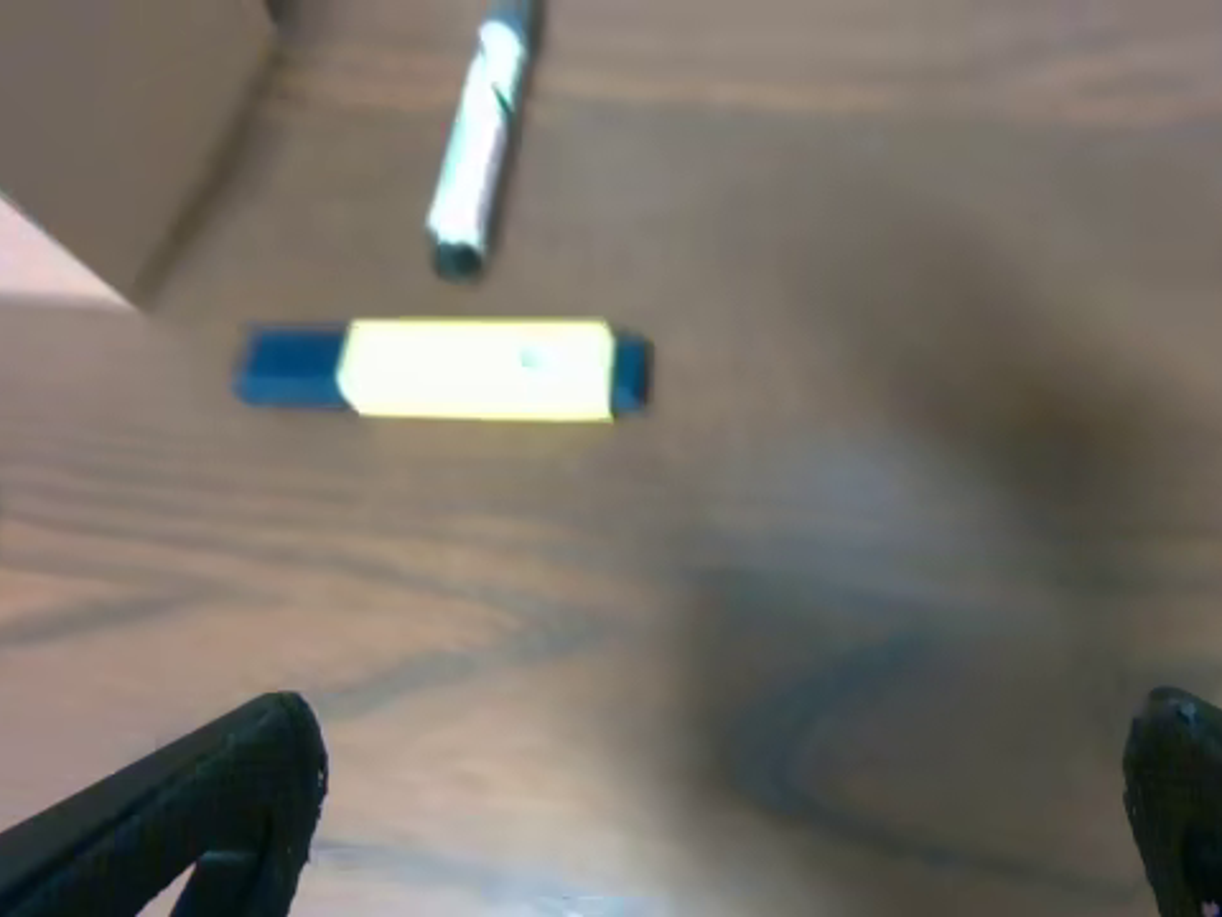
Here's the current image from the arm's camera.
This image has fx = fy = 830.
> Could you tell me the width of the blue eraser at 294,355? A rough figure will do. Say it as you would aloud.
Three centimetres
